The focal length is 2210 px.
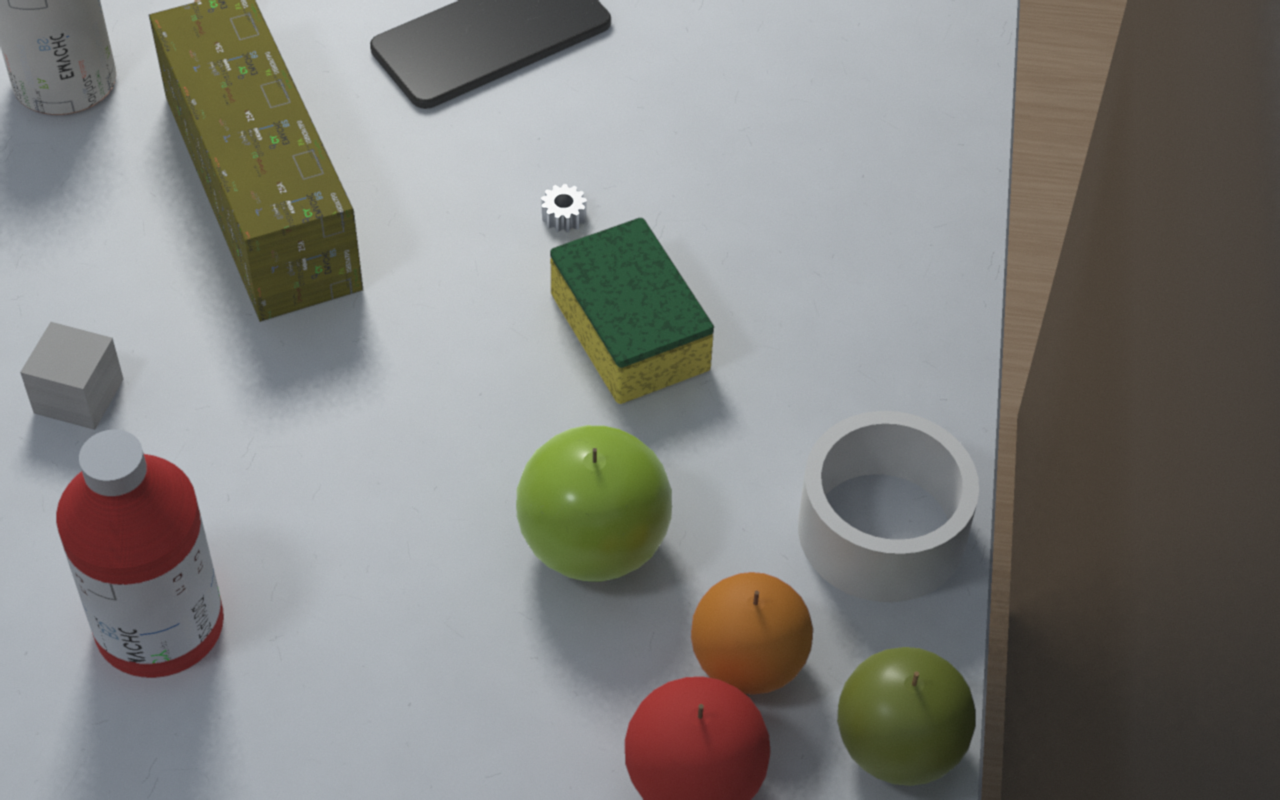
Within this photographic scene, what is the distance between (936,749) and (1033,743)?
26.41 inches

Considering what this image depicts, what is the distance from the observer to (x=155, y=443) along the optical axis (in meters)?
1.248

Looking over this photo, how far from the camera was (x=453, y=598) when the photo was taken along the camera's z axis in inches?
46.86

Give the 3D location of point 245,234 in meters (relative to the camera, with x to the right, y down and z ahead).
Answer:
(-0.222, -0.093, 1.247)

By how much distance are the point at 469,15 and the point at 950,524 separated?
1.665ft

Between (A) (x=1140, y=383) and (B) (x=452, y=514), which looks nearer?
(B) (x=452, y=514)

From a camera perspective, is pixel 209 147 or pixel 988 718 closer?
pixel 209 147

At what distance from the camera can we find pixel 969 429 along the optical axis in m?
1.266

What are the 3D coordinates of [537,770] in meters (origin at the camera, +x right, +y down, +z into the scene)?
(-0.052, 0.189, 1.129)

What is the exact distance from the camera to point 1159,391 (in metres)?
1.348

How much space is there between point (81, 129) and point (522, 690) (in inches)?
19.44

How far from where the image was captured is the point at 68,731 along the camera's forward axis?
3.729 feet

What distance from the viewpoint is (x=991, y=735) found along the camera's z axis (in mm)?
1935

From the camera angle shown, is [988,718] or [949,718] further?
[988,718]

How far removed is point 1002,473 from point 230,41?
1.010 m

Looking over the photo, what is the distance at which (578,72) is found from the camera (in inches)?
56.44

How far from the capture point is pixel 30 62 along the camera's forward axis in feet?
4.460
